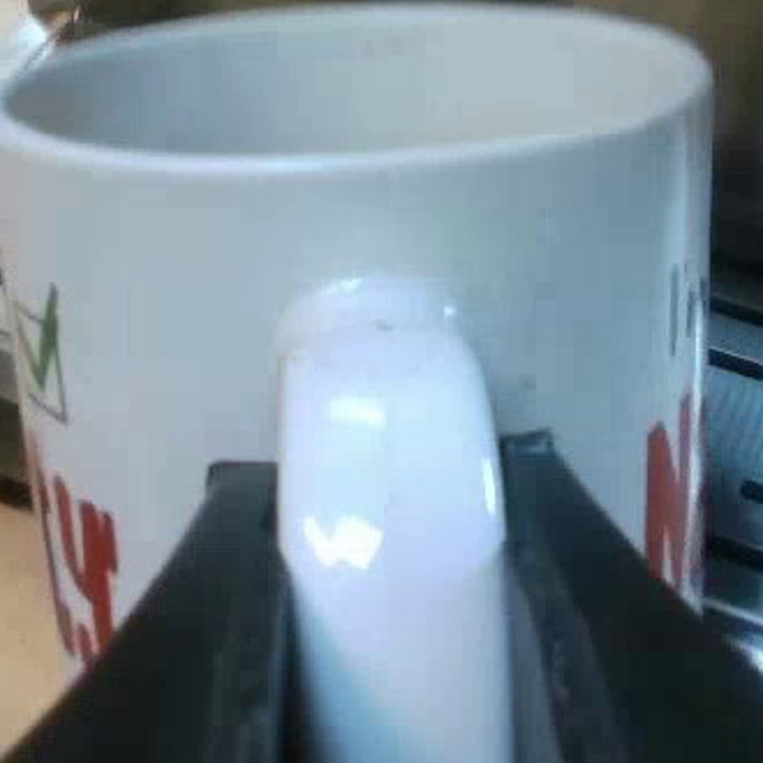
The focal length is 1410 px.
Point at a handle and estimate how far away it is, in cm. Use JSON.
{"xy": [389, 463], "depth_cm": 9.9}
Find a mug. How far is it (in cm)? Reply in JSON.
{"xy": [230, 195], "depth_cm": 12.6}
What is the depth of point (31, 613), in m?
0.354
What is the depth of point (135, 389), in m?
0.139
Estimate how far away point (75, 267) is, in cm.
13.7
